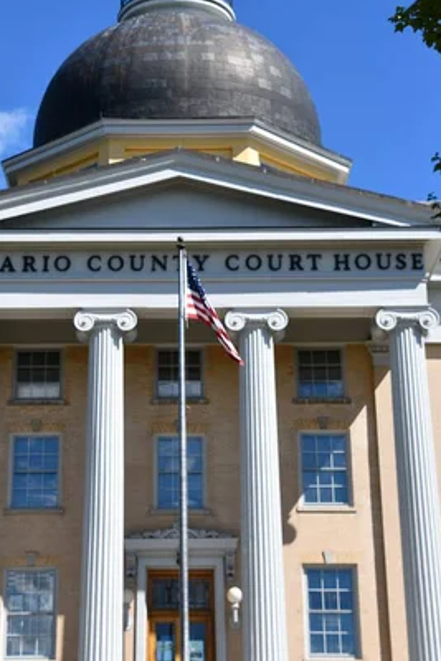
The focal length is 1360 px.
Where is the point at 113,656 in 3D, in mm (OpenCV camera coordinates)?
(-2082, 6307, 26515)

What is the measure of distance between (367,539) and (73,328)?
8.00m

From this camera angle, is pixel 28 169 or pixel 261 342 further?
pixel 28 169

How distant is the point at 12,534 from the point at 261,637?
6427mm

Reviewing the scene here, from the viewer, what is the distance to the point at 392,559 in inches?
1173

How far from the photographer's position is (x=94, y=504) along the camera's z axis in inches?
1082

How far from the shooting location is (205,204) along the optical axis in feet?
97.6

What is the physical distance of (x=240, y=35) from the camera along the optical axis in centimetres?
3777

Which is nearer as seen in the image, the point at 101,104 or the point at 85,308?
the point at 85,308

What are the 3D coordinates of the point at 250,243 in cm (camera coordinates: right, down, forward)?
(64, -186, 2914)

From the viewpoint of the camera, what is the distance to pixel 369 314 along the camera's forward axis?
1162 inches

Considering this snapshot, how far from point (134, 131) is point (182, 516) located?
46.8 feet

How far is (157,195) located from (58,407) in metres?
5.33

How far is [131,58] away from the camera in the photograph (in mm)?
36406

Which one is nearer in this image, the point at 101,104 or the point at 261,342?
the point at 261,342

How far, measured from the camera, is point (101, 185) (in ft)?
96.5

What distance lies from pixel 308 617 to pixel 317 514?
7.26 ft

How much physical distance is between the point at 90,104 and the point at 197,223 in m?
8.22

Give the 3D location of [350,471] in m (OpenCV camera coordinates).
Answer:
(2.90, 3.14, 30.51)

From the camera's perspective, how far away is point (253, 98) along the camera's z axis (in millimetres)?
36214

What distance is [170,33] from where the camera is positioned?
37.0 m
